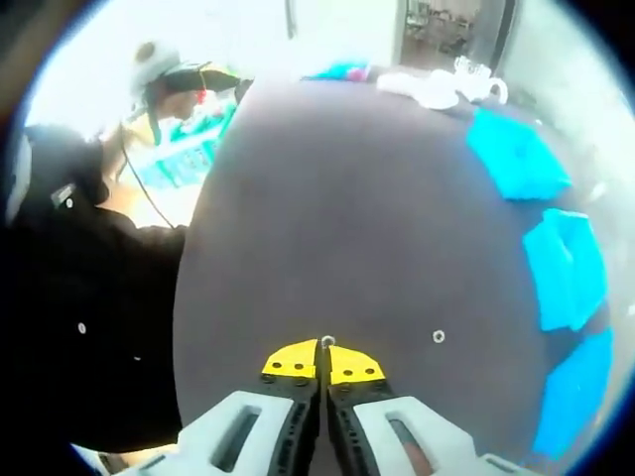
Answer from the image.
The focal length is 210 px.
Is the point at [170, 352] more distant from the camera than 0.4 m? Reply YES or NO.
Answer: NO
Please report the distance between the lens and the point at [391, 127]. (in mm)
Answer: 228
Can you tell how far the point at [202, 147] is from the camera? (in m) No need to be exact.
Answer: 0.95
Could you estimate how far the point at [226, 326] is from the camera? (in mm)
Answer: 138
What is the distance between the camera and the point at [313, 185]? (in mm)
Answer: 189
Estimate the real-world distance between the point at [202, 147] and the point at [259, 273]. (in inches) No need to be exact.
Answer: 47
